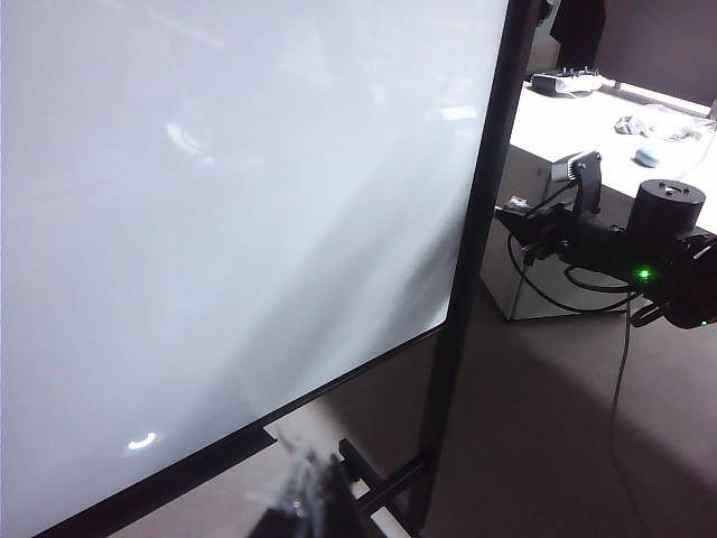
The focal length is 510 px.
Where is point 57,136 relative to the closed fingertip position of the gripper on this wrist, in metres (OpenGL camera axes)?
(-0.187, 0.123, -0.229)

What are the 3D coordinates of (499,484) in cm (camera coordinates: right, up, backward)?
(32.6, -53.4, -127.3)

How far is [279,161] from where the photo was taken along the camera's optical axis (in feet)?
1.44

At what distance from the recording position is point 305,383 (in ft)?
1.99

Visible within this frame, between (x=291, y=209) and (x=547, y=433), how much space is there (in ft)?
3.97

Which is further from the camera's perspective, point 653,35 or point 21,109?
point 653,35

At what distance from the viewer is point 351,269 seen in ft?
1.86

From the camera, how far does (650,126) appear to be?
1305 mm

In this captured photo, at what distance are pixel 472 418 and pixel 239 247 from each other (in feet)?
3.79

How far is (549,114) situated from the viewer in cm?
139.5

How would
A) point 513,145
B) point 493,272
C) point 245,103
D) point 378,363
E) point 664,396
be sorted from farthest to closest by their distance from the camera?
point 493,272 → point 664,396 → point 513,145 → point 378,363 → point 245,103

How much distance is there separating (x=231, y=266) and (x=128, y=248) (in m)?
0.09

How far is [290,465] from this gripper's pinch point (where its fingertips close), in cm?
131.2

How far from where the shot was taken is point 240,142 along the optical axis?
407mm

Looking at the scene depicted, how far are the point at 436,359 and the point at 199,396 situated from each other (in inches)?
17.03

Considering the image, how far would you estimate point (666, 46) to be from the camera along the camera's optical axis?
1.56 meters

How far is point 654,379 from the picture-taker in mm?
1606

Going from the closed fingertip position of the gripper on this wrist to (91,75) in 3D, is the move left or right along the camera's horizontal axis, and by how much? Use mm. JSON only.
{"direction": "left", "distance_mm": 164}

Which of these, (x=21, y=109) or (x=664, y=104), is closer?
(x=21, y=109)

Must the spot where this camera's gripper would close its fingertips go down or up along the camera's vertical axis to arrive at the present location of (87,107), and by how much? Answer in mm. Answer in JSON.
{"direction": "up", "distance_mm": 143}

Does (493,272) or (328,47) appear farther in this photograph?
(493,272)

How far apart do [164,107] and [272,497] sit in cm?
110.4

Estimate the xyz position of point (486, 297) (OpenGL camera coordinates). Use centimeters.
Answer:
(44.8, -10.3, -192.0)

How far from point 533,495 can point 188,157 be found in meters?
1.21

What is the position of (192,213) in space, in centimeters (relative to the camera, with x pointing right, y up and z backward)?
(-14.1, 4.6, -40.9)

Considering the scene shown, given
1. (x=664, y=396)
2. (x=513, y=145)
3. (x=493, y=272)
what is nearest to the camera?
(x=513, y=145)

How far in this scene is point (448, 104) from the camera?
21.26 inches
